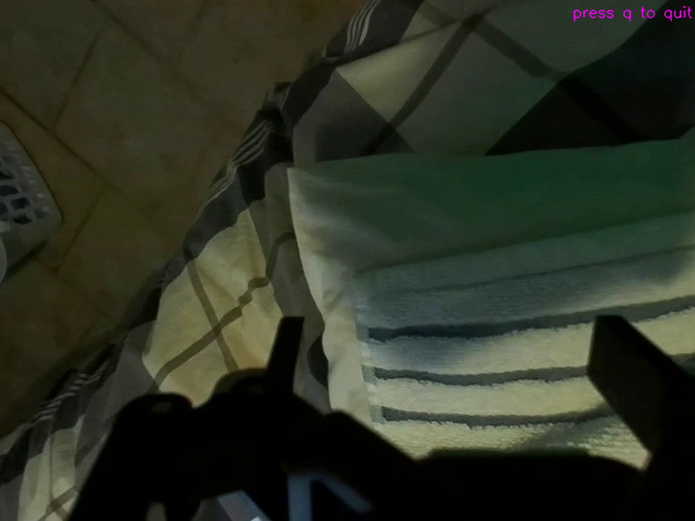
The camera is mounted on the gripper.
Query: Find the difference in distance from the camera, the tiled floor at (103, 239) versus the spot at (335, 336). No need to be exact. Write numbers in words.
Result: Nine hundred sixty-seven millimetres
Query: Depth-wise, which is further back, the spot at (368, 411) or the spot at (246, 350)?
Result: The spot at (246, 350)
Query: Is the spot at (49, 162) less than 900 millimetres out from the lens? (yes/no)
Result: No
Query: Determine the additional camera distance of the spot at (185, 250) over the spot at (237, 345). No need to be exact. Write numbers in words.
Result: Seventy-nine millimetres
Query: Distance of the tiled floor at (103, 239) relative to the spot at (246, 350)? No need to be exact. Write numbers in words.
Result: Nine hundred eighty-five millimetres
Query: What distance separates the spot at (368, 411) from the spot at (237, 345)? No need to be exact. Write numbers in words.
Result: One hundred fifty-six millimetres
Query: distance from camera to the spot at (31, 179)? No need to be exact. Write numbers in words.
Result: One thousand one hundred ninety-one millimetres
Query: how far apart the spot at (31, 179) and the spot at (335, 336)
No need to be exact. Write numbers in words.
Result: One thousand one hundred sixty-nine millimetres
